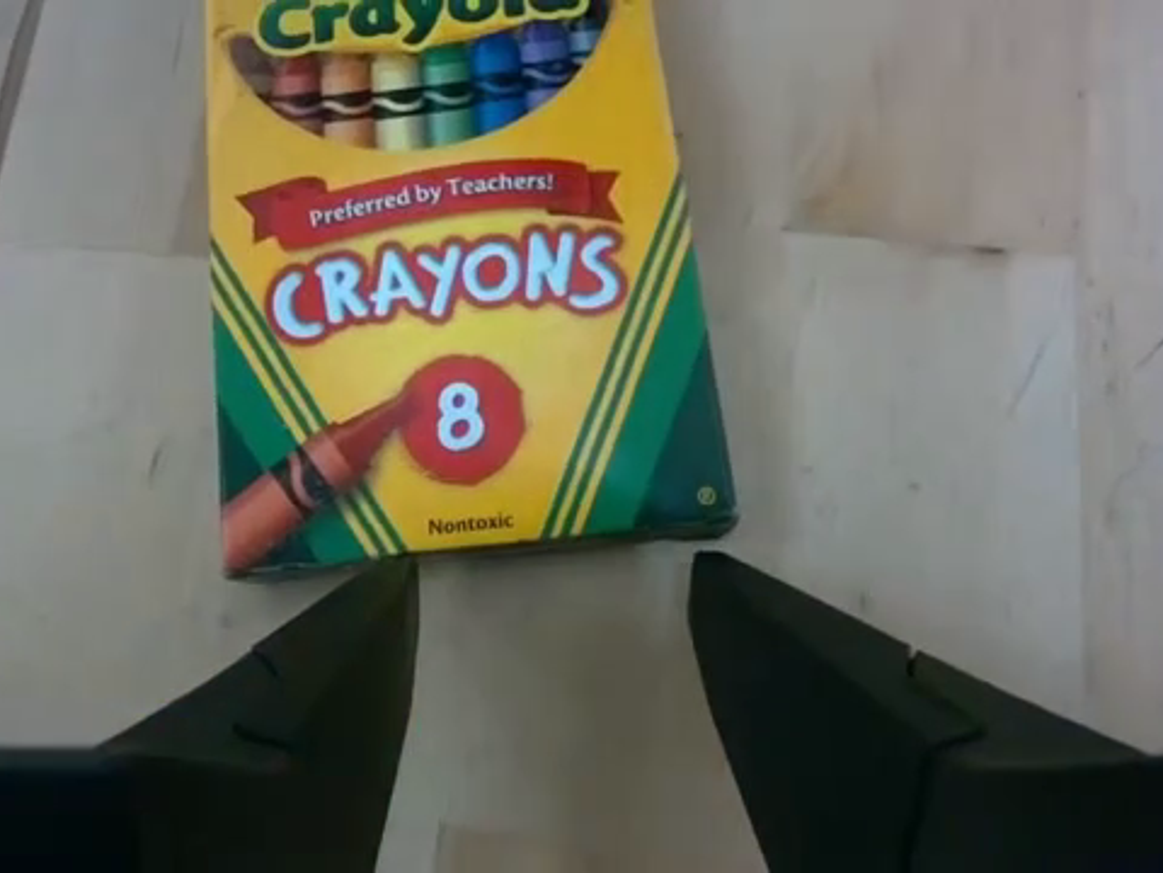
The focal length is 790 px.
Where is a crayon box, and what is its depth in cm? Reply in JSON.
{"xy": [466, 384], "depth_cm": 10.7}
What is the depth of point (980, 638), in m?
0.109
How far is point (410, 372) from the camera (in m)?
0.108
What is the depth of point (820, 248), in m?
0.121
